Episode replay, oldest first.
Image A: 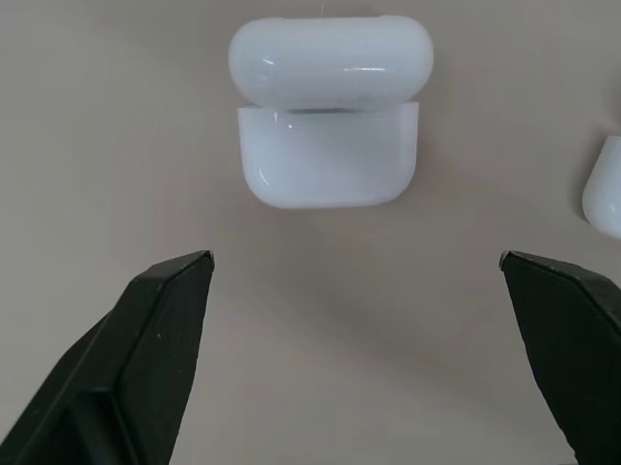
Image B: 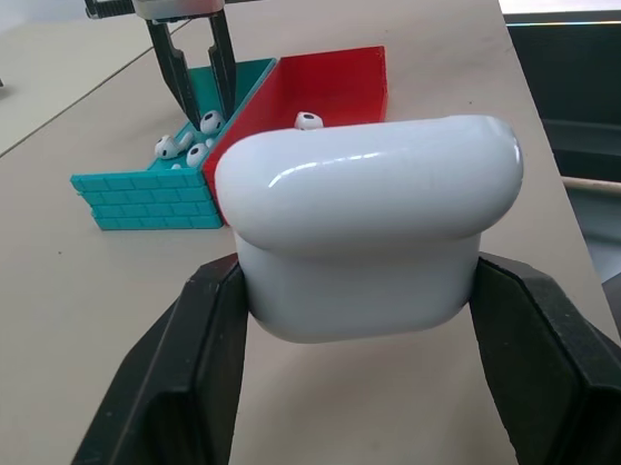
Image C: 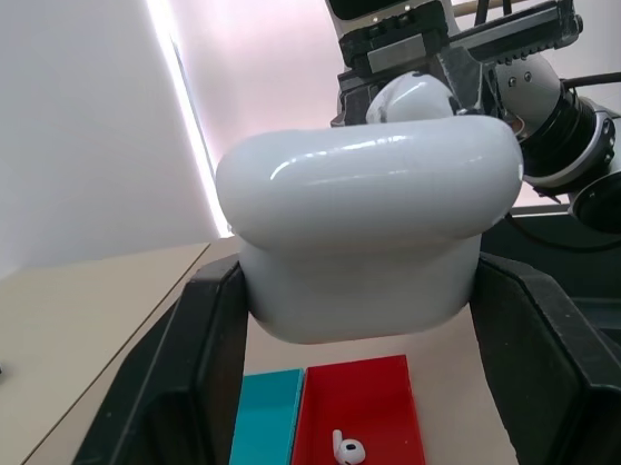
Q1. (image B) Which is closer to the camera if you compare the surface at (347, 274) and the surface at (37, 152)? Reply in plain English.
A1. The surface at (347, 274) is closer to the camera.

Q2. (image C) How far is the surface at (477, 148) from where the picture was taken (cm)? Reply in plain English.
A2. Roughly 7.0 centimeters from the viewpoint.

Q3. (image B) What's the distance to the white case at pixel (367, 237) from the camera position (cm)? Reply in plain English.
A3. Somewhere near 7.4 centimeters.

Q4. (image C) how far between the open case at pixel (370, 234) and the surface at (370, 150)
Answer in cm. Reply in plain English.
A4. Just about 1.4 centimeters.

